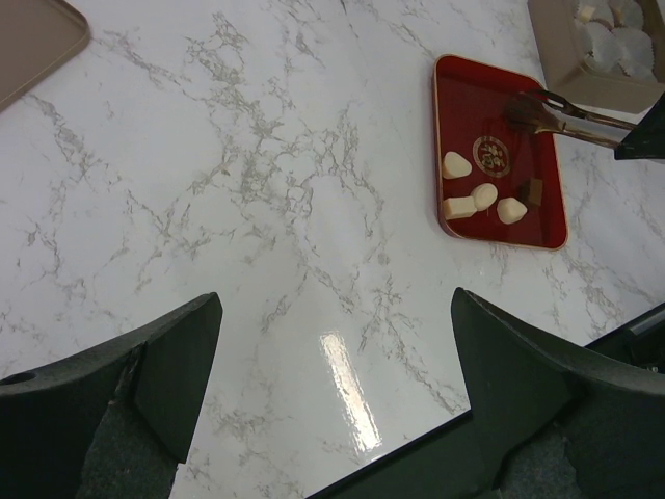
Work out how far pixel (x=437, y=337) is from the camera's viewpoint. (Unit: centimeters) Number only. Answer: 40.8
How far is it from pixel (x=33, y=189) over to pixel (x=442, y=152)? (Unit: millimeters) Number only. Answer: 403
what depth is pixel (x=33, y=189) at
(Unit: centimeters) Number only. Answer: 33.7
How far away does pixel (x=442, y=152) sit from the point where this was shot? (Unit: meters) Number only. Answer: 0.470
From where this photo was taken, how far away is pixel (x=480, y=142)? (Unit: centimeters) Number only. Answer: 49.4
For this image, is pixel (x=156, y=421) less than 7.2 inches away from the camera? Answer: Yep.
